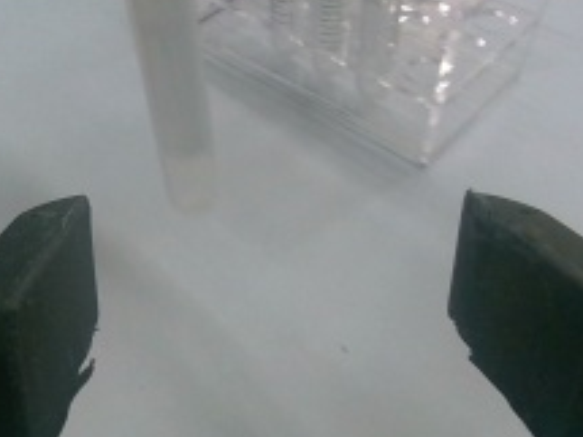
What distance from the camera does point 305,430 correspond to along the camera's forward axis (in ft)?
0.59

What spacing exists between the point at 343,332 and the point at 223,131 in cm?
11.2

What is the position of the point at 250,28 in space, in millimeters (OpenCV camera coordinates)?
(-20, -93, 291)

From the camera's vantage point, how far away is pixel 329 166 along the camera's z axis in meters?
0.25

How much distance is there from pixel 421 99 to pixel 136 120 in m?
0.13

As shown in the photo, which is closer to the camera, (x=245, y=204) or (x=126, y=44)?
(x=245, y=204)

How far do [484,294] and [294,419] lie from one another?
0.333ft

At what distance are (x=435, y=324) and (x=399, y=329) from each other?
0.01 metres

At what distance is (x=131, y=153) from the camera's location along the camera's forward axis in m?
0.26

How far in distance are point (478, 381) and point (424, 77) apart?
110mm

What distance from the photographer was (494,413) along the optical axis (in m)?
0.19

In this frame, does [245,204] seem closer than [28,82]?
Yes

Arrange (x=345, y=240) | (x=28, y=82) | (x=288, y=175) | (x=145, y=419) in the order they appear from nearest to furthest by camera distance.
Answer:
(x=145, y=419), (x=345, y=240), (x=288, y=175), (x=28, y=82)

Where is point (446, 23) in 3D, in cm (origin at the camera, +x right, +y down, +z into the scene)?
(5.1, -6.5, 20.6)

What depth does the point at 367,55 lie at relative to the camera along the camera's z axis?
0.24 metres

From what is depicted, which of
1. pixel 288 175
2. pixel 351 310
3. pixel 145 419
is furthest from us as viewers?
pixel 288 175

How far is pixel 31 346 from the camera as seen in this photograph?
71 millimetres

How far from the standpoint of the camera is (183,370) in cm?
19.1

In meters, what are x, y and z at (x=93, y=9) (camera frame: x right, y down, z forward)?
(-0.113, -0.119, 0.332)

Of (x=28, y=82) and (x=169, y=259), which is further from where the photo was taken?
(x=28, y=82)

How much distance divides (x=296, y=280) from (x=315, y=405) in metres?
0.05

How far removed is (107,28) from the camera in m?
0.32

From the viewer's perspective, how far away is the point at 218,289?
0.21m
